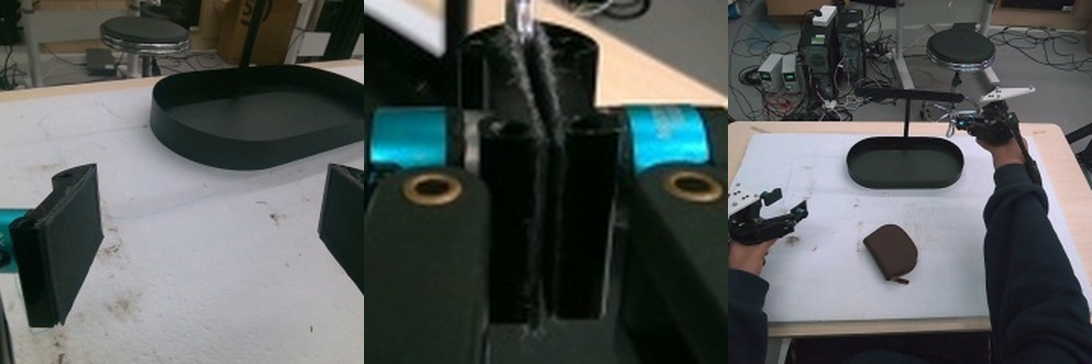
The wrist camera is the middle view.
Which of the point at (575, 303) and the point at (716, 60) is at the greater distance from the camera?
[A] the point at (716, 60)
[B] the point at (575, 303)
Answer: [A]
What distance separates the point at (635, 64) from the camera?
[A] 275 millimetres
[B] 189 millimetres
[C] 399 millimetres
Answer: [C]
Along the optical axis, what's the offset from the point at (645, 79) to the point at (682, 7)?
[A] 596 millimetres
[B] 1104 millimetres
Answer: [B]
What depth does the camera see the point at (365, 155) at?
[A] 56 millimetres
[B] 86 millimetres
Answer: [B]
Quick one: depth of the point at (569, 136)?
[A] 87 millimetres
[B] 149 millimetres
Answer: [A]
